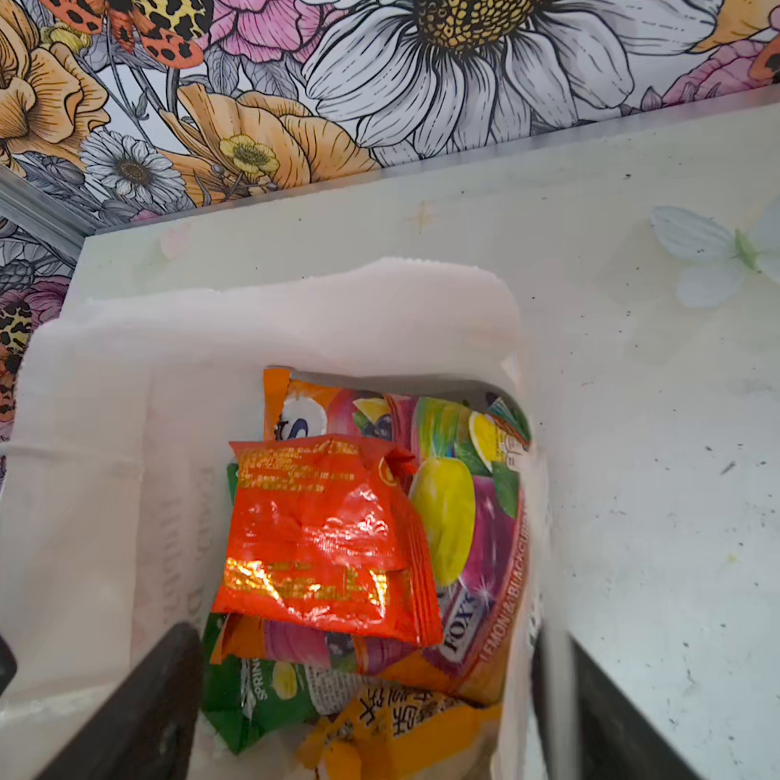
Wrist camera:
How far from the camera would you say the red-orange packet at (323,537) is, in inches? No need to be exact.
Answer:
7 inches from the camera.
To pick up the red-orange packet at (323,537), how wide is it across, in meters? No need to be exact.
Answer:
It's about 0.08 meters across.
